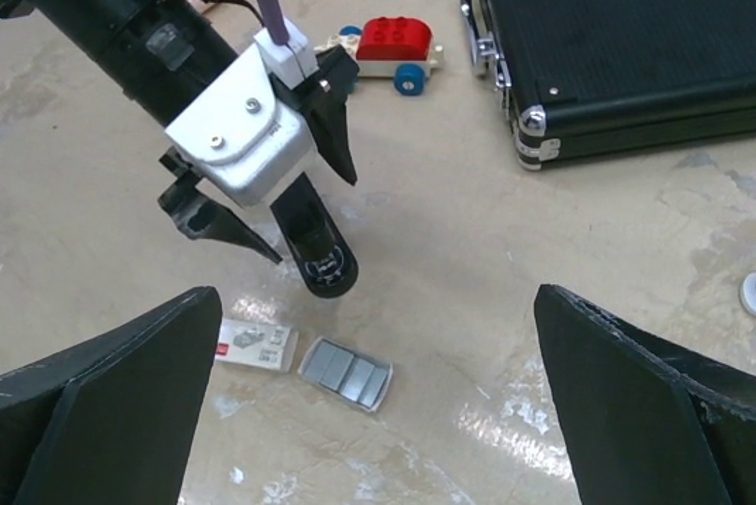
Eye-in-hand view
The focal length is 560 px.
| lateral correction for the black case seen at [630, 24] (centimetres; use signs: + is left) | -18.6 |
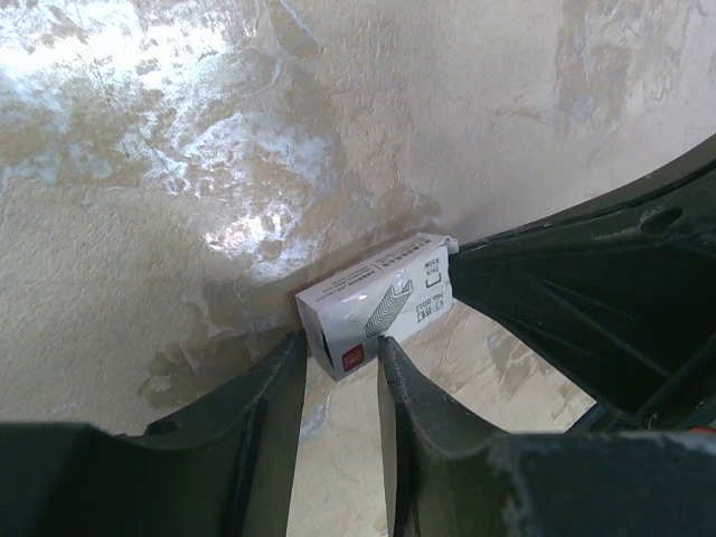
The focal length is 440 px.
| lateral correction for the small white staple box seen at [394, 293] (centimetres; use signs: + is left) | -1.8 |
